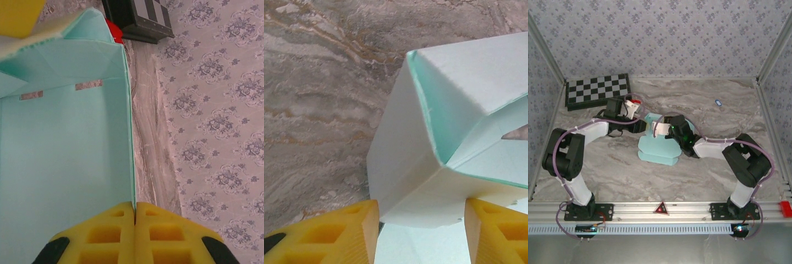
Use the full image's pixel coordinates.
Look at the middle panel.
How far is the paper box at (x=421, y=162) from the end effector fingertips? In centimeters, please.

2.8 cm

